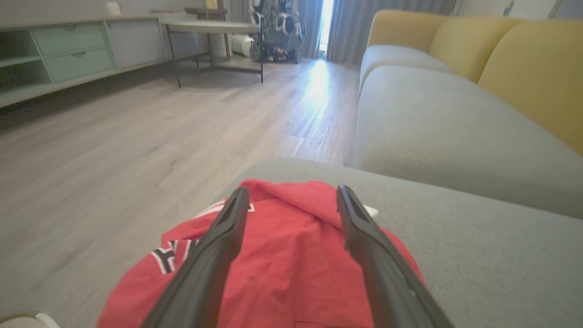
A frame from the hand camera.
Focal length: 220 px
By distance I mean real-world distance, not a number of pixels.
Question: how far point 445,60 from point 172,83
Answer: 2283 mm.

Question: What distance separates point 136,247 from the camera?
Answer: 642 mm.

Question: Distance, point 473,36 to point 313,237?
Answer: 1887 mm.

